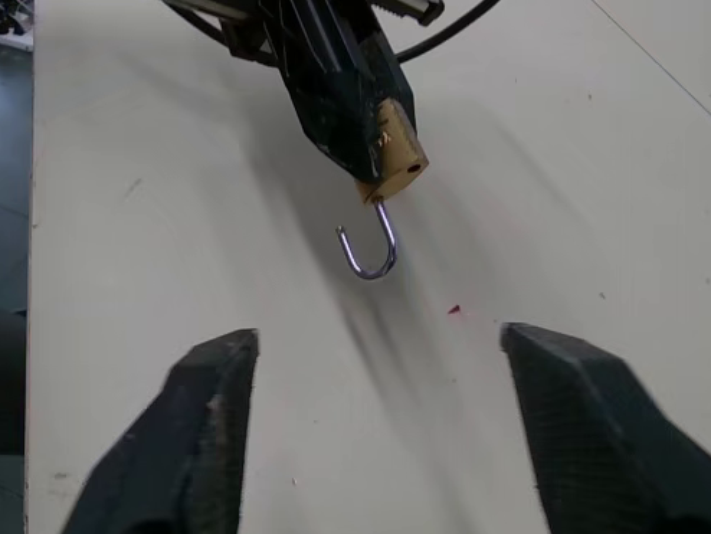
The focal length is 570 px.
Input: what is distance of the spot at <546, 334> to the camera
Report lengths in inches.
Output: 3.8
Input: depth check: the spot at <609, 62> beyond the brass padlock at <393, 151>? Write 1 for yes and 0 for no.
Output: 1
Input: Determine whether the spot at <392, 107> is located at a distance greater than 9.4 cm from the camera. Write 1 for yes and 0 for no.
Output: 1
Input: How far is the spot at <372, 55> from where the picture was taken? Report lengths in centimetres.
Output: 20.2
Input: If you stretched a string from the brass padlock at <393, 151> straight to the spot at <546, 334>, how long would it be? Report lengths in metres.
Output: 0.106
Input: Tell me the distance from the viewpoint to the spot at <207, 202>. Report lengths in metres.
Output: 0.258
